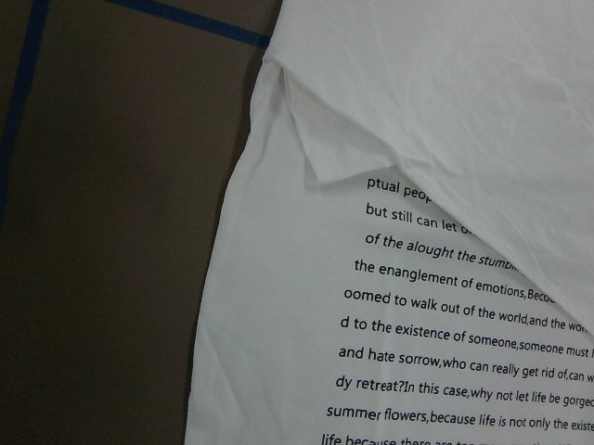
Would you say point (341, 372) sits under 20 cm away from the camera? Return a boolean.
false

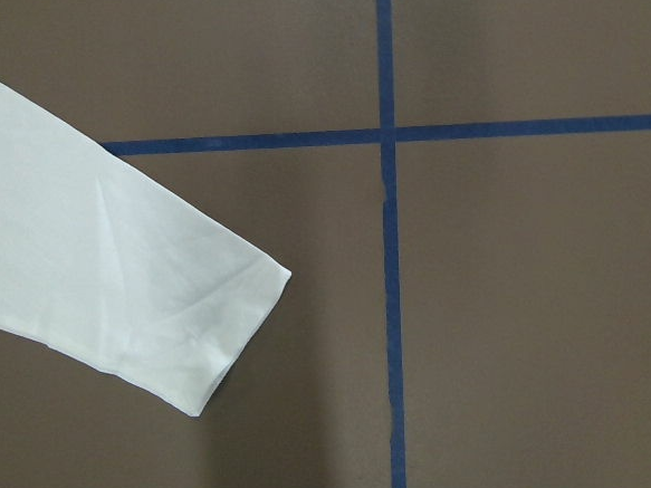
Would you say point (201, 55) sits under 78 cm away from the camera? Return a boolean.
true

